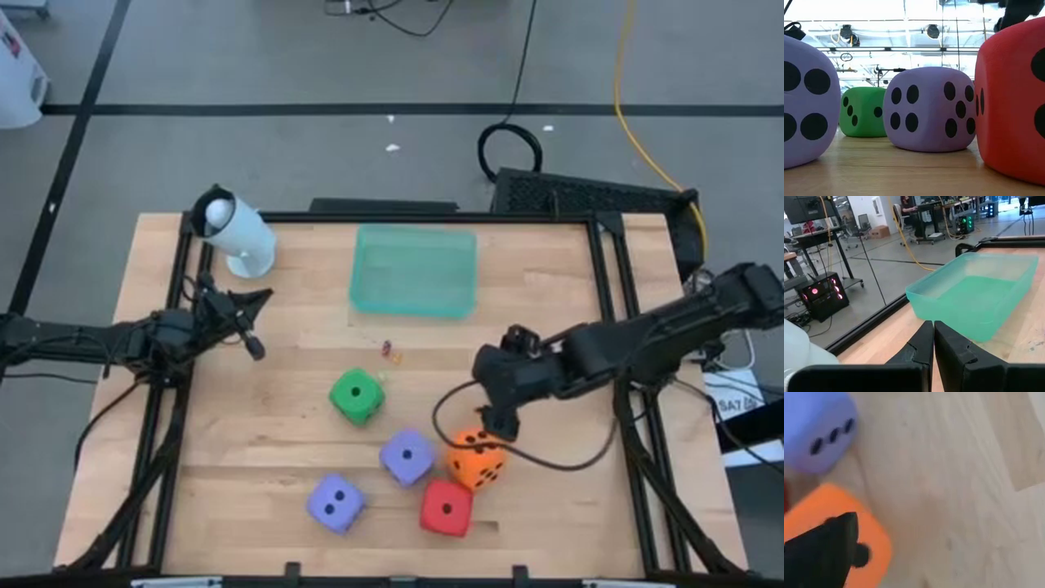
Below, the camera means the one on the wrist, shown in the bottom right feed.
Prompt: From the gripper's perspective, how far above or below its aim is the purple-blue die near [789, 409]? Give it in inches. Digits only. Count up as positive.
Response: +1.4

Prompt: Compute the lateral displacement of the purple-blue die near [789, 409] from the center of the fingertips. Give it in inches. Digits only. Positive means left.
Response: +4.5

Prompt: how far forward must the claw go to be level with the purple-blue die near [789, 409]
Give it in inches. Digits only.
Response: 4.1

